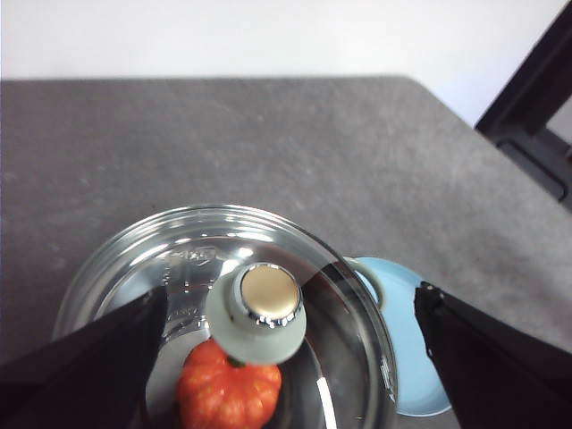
camera range to the lid knob @ [260, 308]: 25.0 centimeters
the pumpkin @ [228, 393] distance from viewpoint: 29.4 centimeters
the spot at [172, 51] camera range: 71.1 centimeters
depth reading for the spot at [402, 106]: 98.2 centimeters
the spot at [214, 215] depth (from camera): 36.6 centimeters
spatial distance the lid knob @ [260, 308] to the pumpkin @ [228, 393]: 8.8 centimeters
the spot at [546, 366]/the spot at [350, 298] closer to camera: the spot at [546, 366]
farther item, the spot at [10, 337] vs the spot at [307, 120]: the spot at [307, 120]
